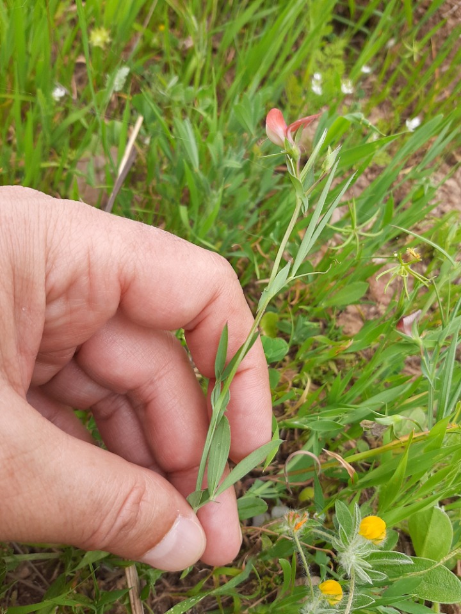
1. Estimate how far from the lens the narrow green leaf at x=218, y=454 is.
239 mm
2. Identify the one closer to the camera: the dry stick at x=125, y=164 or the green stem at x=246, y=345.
the green stem
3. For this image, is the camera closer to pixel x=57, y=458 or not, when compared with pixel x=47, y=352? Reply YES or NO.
YES
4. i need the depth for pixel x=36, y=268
238 mm
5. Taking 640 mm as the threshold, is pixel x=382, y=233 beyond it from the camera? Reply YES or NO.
NO
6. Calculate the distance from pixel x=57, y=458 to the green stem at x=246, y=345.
60 mm
